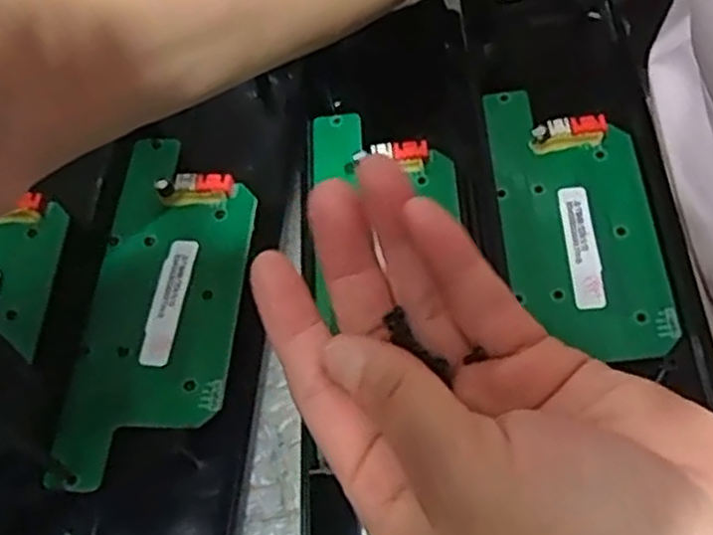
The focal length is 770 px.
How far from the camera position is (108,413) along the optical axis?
26.7 cm

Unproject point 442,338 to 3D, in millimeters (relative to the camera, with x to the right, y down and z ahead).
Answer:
(22, 19, 199)

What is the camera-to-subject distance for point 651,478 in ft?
0.487

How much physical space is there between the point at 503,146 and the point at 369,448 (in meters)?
0.152

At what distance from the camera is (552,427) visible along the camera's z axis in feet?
0.529

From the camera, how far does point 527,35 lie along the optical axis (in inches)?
13.09

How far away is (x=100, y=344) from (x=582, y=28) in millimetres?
234

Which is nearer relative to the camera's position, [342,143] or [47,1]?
[47,1]

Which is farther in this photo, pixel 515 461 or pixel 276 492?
pixel 276 492

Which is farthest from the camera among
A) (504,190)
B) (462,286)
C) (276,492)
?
(504,190)

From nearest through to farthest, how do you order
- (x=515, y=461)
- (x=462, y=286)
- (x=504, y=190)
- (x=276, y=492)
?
(x=515, y=461) < (x=462, y=286) < (x=276, y=492) < (x=504, y=190)

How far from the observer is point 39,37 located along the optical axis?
16.3 cm

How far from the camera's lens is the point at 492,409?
0.623ft

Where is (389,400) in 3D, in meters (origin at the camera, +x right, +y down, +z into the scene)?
(0.008, 0.031, 0.180)

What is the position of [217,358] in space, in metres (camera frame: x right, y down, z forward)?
(-0.048, 0.032, 0.270)

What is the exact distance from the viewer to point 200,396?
0.869 feet

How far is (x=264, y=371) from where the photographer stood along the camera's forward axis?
0.906ft

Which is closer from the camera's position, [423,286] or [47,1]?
[47,1]

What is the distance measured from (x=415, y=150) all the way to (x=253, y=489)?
137mm

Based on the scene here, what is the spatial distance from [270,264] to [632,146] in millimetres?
160

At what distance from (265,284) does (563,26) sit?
20.0 centimetres

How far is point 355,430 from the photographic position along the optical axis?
0.191 metres

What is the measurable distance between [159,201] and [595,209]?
0.544ft
